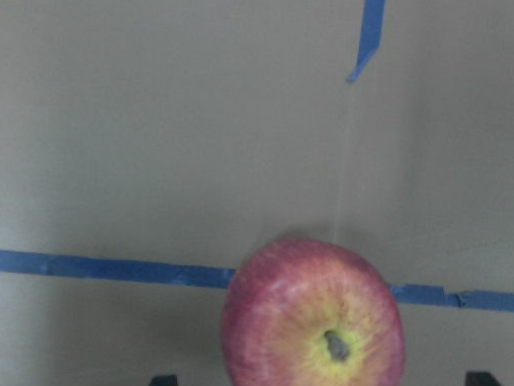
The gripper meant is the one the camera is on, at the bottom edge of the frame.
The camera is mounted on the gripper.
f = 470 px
What lateral and vertical jog brings the TCP onto the line toward the apple at pixel column 314, row 345?
left: 0.1 cm; up: 1.1 cm
What's the distance to the apple at pixel column 314, row 345 from the camera position?
~16.5 cm
